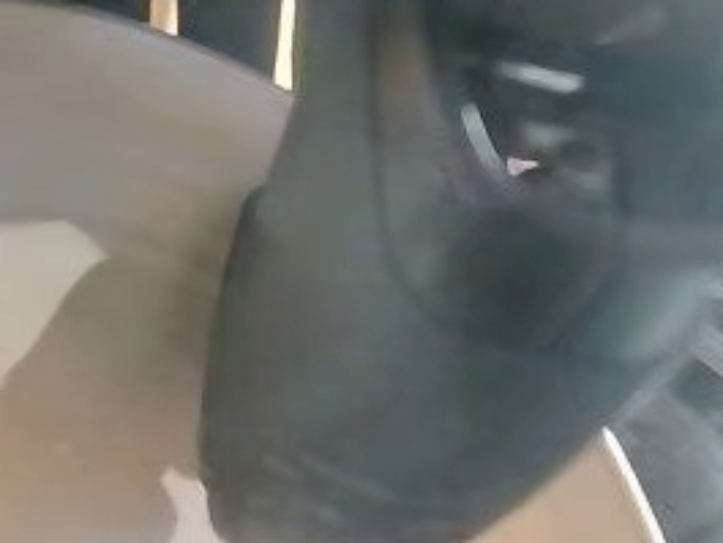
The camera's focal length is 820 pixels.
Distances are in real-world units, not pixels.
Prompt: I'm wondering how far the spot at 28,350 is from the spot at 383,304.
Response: ~0.054 m

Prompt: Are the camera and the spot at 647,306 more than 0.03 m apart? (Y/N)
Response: Y

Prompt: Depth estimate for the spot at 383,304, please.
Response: ~0.065 m

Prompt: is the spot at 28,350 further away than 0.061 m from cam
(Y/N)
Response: Y

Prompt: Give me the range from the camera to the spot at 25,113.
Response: ~0.088 m

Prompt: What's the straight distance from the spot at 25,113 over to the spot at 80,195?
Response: ~0.012 m

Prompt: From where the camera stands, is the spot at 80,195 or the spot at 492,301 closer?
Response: The spot at 492,301

